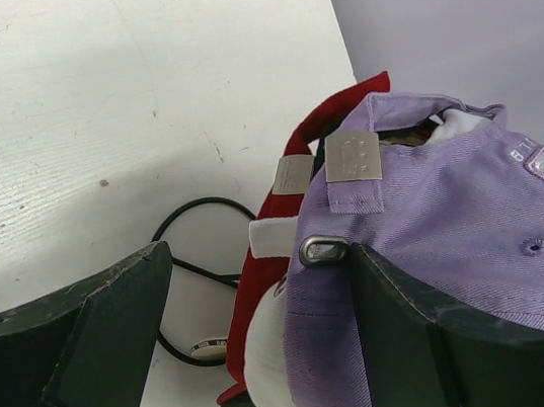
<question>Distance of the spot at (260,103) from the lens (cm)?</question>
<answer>41.5 centimeters.</answer>
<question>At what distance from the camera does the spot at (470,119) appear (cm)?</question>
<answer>17.2 centimeters.</answer>
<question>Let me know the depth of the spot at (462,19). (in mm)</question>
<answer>494 millimeters.</answer>
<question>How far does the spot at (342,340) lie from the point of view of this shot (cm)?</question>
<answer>13.5 centimeters.</answer>
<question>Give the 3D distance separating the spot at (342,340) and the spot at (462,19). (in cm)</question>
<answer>50.2 centimeters.</answer>
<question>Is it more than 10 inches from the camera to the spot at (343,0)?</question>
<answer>Yes.</answer>
